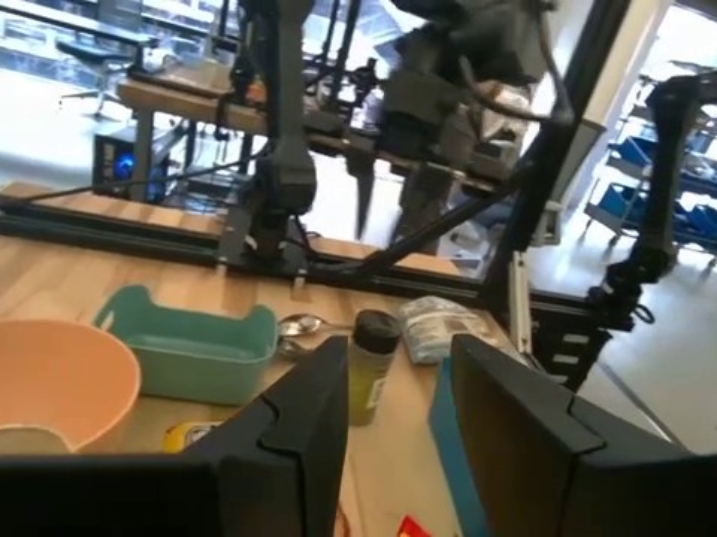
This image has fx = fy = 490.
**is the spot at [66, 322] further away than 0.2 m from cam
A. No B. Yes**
B.

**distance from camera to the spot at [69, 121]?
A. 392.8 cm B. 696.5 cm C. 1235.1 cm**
A.

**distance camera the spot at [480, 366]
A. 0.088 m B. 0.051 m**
A.

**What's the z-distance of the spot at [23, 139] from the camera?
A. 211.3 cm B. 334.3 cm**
B.

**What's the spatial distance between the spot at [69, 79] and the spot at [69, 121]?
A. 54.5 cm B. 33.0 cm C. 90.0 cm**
B.

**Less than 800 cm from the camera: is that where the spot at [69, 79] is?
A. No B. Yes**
B.

